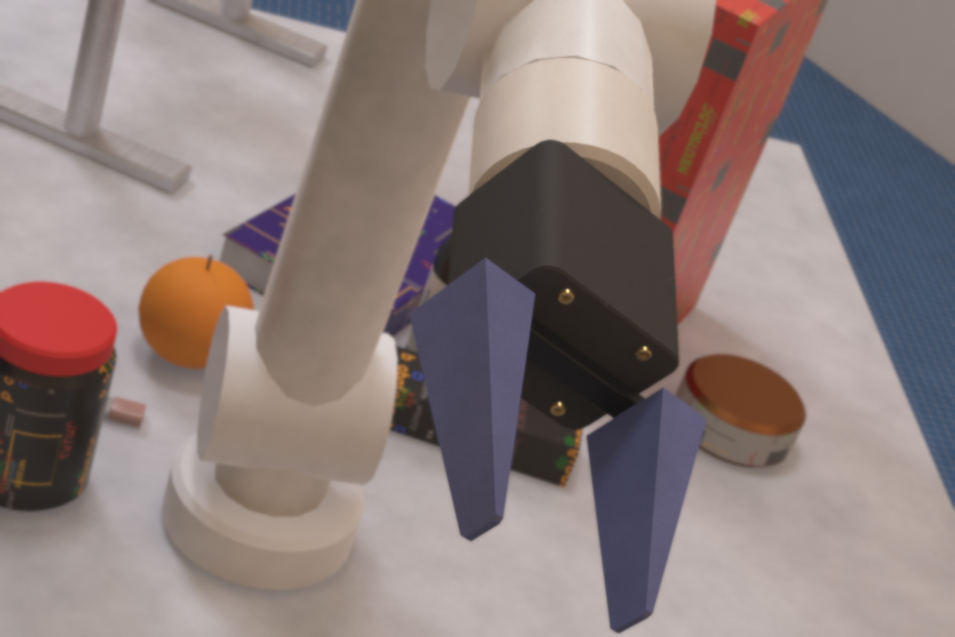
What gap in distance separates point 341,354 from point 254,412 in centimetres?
5.5

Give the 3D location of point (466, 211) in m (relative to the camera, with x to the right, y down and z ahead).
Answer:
(-0.004, -0.035, 0.583)

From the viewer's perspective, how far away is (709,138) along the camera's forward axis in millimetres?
1080

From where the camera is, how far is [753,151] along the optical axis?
1.229m

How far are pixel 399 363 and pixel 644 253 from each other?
545 mm

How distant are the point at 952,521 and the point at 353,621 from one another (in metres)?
0.455

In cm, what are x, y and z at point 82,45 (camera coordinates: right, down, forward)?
(-26.7, -18.5, 122.1)

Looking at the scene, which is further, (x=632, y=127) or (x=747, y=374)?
(x=747, y=374)

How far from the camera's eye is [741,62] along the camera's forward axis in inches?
41.44

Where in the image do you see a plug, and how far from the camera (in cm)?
[124,411], 102.6 cm

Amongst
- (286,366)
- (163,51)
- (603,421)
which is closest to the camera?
(286,366)

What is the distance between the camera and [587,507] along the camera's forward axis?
1094 millimetres

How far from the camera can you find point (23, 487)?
36.60 inches

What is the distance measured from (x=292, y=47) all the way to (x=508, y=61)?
2.874 ft

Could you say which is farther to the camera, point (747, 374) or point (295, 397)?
point (747, 374)

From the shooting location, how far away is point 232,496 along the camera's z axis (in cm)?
94.8

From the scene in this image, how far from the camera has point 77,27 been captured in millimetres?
1414

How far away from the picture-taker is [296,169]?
133.0 cm
